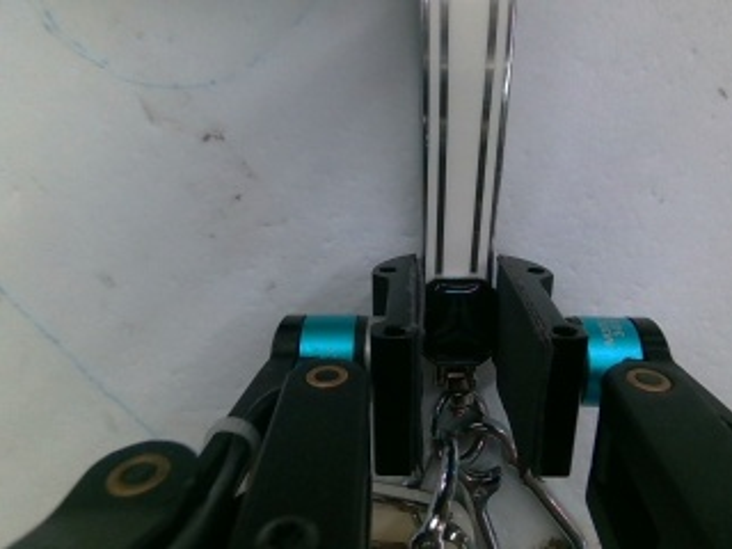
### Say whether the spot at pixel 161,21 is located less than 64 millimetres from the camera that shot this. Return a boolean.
false

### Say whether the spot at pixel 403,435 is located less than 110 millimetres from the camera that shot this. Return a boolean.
true

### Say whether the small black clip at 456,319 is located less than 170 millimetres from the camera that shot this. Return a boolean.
true

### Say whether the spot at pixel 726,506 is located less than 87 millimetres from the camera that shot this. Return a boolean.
true

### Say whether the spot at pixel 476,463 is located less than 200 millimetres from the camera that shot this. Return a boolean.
true

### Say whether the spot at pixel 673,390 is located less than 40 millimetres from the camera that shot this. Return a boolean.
false

